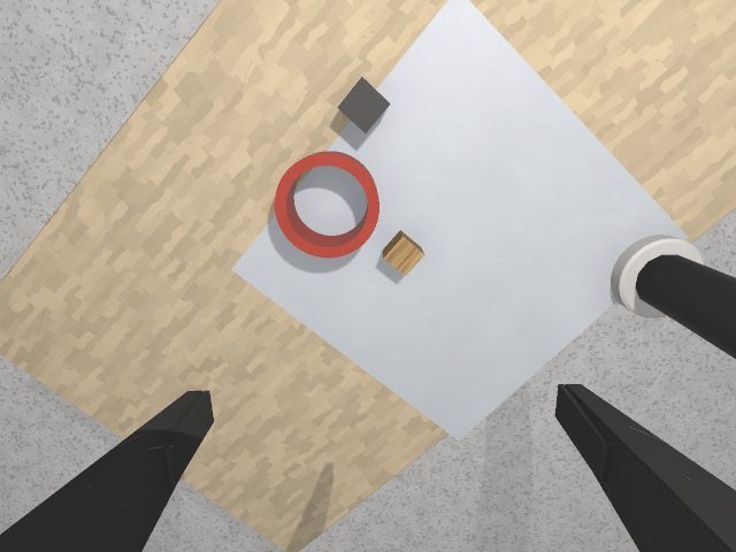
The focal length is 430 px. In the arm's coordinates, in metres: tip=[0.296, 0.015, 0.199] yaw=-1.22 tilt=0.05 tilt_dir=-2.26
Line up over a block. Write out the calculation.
Block: pixel (403, 253)
Spot straight below the gripper: (369, 219)
Error right in the image ≈ 0.032 m
Error up in the image ≈ -0.040 m
Image right, in the arm's axes = (cos(yaw), sin(yaw)) = (cos(-1.22), sin(-1.22)) = (0.344, -0.939)
Image up, in the arm's axes = (-sin(yaw), cos(yaw)) = (0.939, 0.344)
Move = error right × image right + error up × image up = 0.032 × (0.344, -0.939) + (-0.040) × (0.939, 0.344) = (-0.027, -0.044) m
New position = tip + move = (0.296, 0.015) + (-0.027, -0.044) = (0.269, -0.029) m
Distance to move = √((-0.027)² + (-0.044)²) = 0.052 m
Lined up before moving (within 0.02 m)? 0.052 ≥ 0.02, so no
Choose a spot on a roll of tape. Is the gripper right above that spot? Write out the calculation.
Roll of tape: pixel (309, 236)
Spot straight below the gripper: (369, 219)
Error right in the image ≈ -0.060 m
Error up in the image ≈ -0.019 m
Image right, in the arm's axes = (cos(yaw), sin(yaw)) = (cos(-1.22), sin(-1.22)) = (0.344, -0.939)
Image up, in the arm's axes = (-sin(yaw), cos(yaw)) = (0.939, 0.344)
Move = error right × image right + error up × image up = -0.060 × (0.344, -0.939) + (-0.019) × (0.939, 0.344) = (-0.038, 0.050) m
New position = tip + move = (0.296, 0.015) + (-0.038, 0.050) = (0.258, 0.065) m
Distance to move = √((-0.038)² + 0.050²) = 0.063 m
Lined up (within 0.02 m)? 0.063 ≥ 0.02, so no
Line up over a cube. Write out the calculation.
Cube: pixel (363, 105)
Spot straight below the gripper: (369, 219)
Error right in the image ≈ -0.001 m
Error up in the image ≈ 0.100 m
Image right, in the arm's axes = (cos(yaw), sin(yaw)) = (cos(-1.22), sin(-1.22)) = (0.344, -0.939)
Image up, in the arm's axes = (-sin(yaw), cos(yaw)) = (0.939, 0.344)
Move = error right × image right + error up × image up = -0.001 × (0.344, -0.939) + 0.100 × (0.939, 0.344) = (0.094, 0.035) m
New position = tip + move = (0.296, 0.015) + (0.094, 0.035) = (0.390, 0.050) m
Distance to move = √(0.094² + 0.035²) = 0.100 m
Lined up before moving (within 0.02 m)? 0.100 ≥ 0.02, so no
